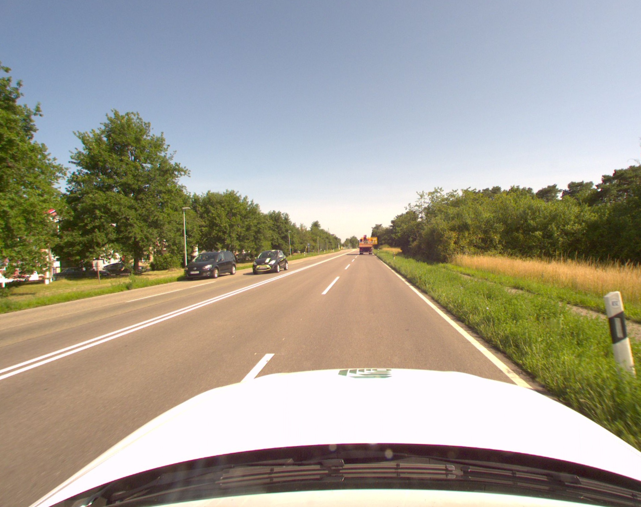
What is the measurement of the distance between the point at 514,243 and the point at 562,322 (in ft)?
69.3

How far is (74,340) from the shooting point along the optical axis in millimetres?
6330

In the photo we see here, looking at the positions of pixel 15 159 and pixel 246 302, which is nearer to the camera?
pixel 246 302

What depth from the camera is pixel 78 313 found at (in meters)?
9.92

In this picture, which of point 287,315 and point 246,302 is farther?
point 246,302

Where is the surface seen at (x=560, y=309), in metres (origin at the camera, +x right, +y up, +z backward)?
(5.82, -1.34, -7.25)

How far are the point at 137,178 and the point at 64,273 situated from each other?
30.6 ft

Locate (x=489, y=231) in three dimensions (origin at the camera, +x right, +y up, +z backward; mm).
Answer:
(12689, 1633, -22817)

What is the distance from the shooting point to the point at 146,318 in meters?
7.93

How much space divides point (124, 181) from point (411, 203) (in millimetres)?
39520

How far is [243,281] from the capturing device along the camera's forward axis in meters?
16.7

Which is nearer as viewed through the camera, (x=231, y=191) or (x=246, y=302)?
(x=246, y=302)

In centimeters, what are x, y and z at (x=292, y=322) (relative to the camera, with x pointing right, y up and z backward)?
(-52, -138, -674)

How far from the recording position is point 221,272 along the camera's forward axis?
21.1 metres

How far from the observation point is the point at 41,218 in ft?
63.4

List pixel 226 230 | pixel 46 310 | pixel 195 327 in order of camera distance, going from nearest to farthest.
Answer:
pixel 195 327 < pixel 46 310 < pixel 226 230

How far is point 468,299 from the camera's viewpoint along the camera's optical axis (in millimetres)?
6917

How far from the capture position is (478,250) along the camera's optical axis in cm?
2237

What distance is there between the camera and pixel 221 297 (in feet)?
35.4

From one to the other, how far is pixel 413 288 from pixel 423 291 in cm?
61

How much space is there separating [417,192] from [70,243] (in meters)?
43.8

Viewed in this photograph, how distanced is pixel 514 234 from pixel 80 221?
35.3m

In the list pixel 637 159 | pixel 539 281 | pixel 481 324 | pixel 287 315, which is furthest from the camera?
pixel 637 159
